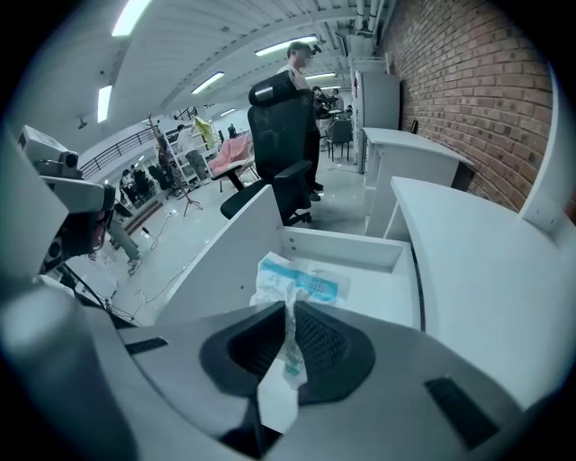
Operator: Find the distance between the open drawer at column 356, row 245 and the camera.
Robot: Estimated at 28.0cm.
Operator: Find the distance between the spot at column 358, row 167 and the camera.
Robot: Estimated at 198.1cm.
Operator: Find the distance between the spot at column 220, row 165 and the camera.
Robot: Estimated at 206.2cm.
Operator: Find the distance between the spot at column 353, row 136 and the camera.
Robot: Estimated at 237.4cm.
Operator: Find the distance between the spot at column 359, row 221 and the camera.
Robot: Estimated at 122.7cm.
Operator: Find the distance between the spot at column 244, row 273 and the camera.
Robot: Estimated at 24.5cm.
